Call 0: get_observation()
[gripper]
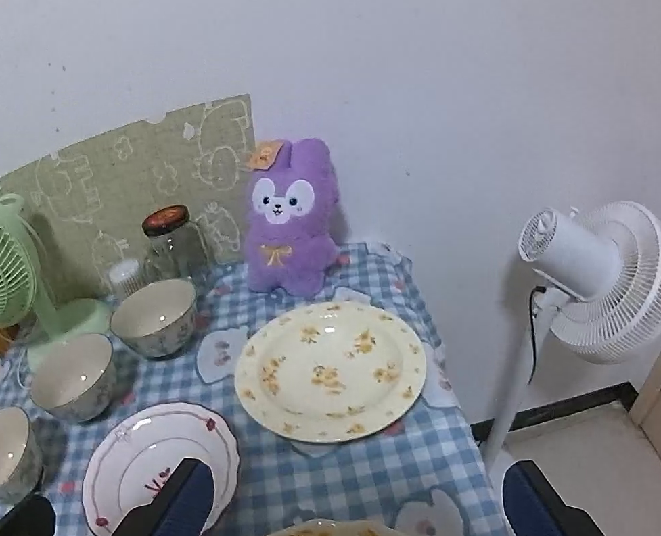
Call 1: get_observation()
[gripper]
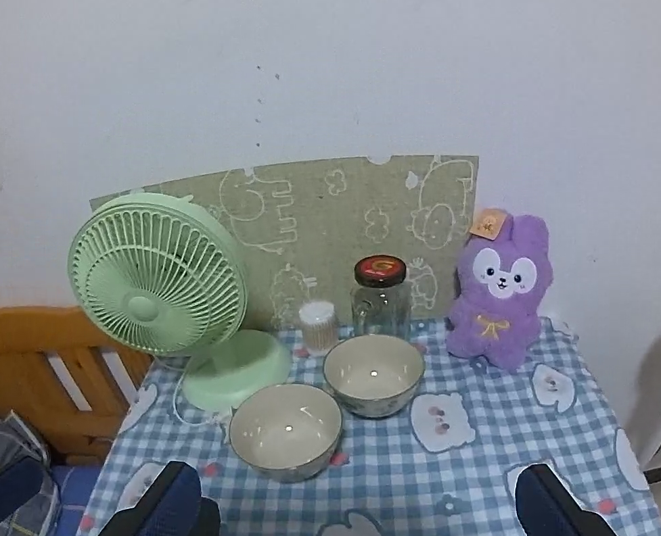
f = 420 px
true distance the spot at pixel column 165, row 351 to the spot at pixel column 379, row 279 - 287 millimeters
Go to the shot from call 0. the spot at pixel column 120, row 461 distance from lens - 371 millimeters
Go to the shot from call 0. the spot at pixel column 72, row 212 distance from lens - 603 millimeters
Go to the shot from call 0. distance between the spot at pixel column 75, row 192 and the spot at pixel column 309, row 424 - 533 millimeters
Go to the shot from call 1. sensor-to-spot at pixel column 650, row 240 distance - 580 millimeters
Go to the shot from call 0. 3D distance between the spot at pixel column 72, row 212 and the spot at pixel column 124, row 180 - 115 millimeters
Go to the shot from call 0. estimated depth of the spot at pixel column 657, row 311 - 473 millimeters
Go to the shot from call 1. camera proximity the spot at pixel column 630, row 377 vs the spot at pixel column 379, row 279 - The spot at pixel column 379, row 279
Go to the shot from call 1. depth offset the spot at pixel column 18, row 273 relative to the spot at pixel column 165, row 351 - 183 millimeters
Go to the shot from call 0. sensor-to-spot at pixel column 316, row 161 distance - 571 millimeters
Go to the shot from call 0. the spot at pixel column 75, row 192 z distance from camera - 587 millimeters
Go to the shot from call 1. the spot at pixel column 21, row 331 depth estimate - 687 millimeters
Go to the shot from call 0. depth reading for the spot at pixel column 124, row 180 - 597 millimeters
